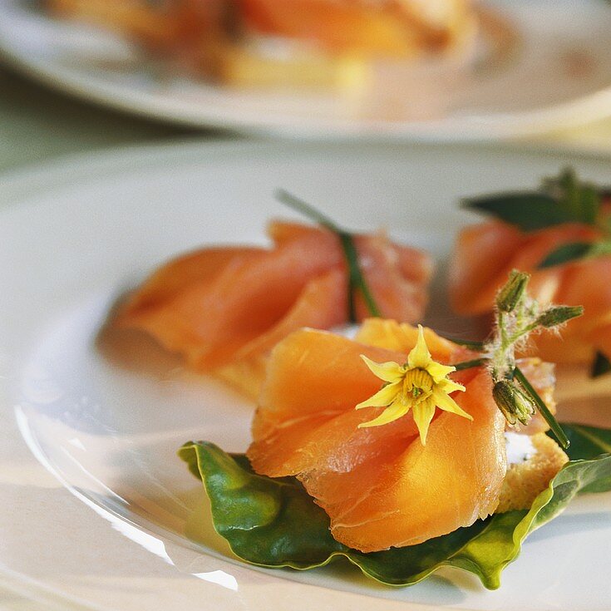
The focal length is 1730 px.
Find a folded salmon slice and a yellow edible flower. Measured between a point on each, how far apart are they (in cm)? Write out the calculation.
Folded salmon slice: at (268, 295), depth ~ 44.2 cm
Yellow edible flower: at (413, 388), depth ~ 34.1 cm
Offset across the image ~ 4.6 cm
Depth offset = 44.2 - 34.1 = 10.1 cm
Distance = sqrt(offset across the image**2 + depth offset**2) = sqrt(4.6**2 + 10.1**2) = 11.1 cm
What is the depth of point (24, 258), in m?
0.450
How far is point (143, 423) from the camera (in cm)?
40.3
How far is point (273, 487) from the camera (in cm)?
36.1
